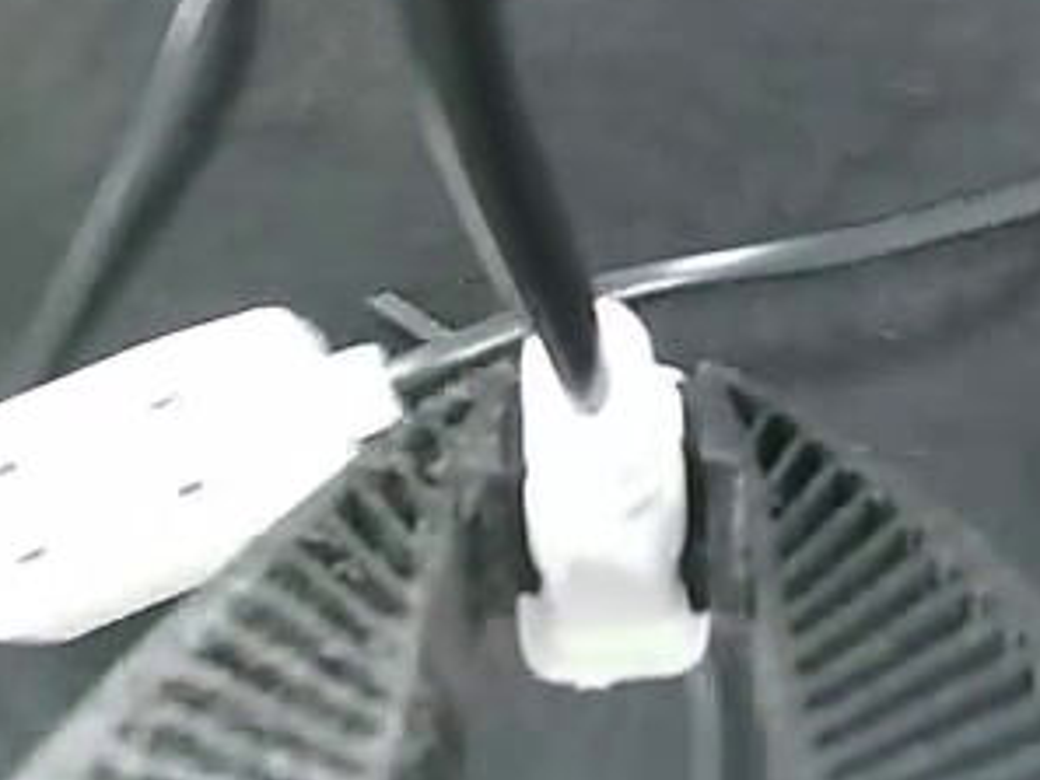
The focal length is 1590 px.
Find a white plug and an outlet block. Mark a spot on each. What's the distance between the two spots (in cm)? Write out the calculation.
White plug: pixel (604, 515), depth ≈ 11.9 cm
Outlet block: pixel (148, 470), depth ≈ 19.9 cm
Gap in the image plane ≈ 6.3 cm
Depth gap = 19.9 - 11.9 = 8.0 cm
Total distance = √(gap in the image plane² + depth gap²) = √(6.3² + 8.0²) = 10.2 cm
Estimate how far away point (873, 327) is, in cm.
21.7
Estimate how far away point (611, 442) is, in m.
0.118
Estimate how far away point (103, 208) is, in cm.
22.9
